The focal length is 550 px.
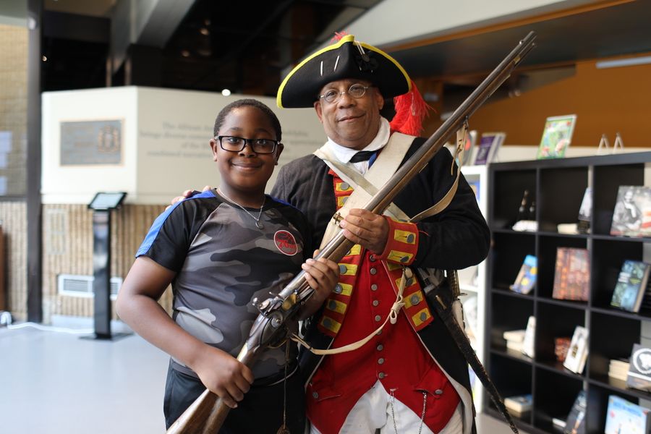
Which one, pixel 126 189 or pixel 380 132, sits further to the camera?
pixel 126 189

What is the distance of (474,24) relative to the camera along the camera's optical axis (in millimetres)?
5156

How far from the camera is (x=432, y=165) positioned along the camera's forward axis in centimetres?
156

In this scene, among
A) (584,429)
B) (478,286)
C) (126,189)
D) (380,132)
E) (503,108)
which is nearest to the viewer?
(380,132)

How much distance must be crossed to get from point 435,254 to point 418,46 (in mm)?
4914

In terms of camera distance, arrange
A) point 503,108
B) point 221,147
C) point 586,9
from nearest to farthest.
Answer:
point 221,147
point 586,9
point 503,108

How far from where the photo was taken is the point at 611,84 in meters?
6.32

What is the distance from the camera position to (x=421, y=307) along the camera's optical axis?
1.51 m

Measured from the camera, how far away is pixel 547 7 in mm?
4543

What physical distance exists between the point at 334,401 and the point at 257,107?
31.5 inches

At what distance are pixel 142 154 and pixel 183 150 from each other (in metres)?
0.43

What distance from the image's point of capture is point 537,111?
7543 millimetres

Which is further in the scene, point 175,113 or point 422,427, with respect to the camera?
point 175,113

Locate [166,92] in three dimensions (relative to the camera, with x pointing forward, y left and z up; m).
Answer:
(5.95, 1.72, 1.35)

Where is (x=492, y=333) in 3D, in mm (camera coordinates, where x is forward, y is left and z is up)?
(3668, -1113, -775)

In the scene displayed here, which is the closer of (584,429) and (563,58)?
(584,429)

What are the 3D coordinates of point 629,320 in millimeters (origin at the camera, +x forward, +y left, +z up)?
(3043, -1685, -575)

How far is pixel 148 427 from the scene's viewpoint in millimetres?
3375

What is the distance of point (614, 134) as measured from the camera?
21.4 feet

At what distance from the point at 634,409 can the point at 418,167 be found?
2245 mm

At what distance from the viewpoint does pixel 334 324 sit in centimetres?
150

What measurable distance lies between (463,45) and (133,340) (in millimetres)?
4484

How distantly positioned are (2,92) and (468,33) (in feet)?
17.0
